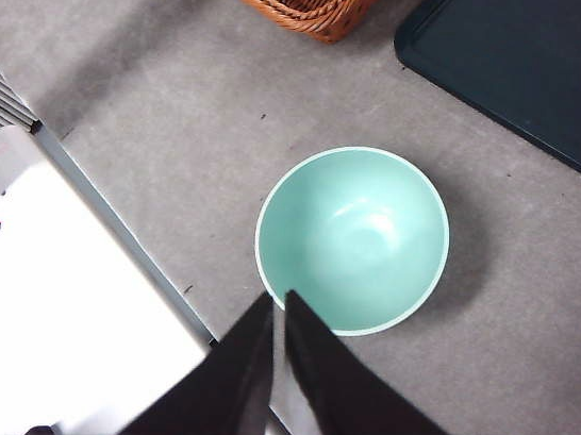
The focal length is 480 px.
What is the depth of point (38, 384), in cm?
39.3
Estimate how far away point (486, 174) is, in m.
0.336
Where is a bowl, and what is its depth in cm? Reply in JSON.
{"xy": [351, 226], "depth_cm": 35.0}
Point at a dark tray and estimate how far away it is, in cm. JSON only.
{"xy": [510, 33], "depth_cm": 36.5}
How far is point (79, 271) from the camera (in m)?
0.422
